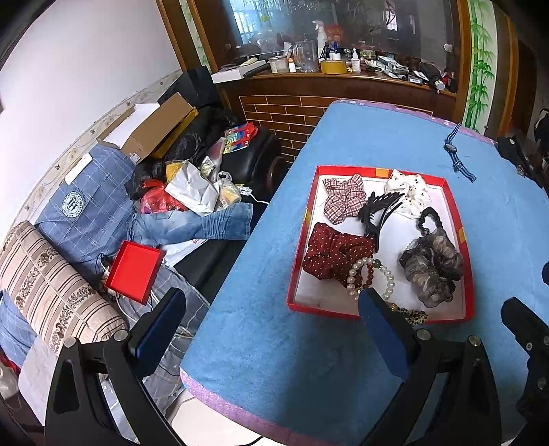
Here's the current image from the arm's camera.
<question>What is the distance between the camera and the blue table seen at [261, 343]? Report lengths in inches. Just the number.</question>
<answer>9</answer>
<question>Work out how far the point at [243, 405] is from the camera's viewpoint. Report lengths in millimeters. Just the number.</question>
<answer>191</answer>
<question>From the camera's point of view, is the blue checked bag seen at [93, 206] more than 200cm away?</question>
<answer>no</answer>
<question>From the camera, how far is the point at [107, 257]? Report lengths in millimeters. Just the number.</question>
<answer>782</answer>
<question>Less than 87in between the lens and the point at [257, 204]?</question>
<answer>yes</answer>
